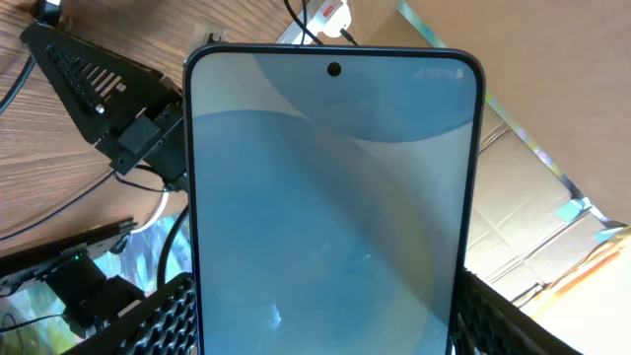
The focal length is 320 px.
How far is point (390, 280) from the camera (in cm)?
8.8
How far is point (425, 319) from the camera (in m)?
0.090
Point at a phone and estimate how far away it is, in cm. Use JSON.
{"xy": [333, 128], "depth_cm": 8.0}
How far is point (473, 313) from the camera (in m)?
0.080
